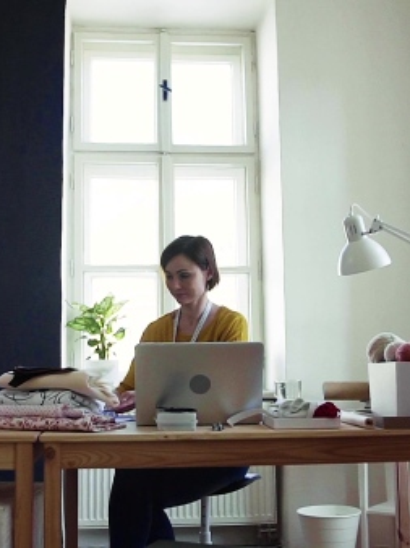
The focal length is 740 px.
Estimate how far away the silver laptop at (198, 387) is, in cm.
186.3
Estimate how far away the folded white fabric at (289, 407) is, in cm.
183.4
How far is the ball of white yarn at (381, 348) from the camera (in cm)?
200.1
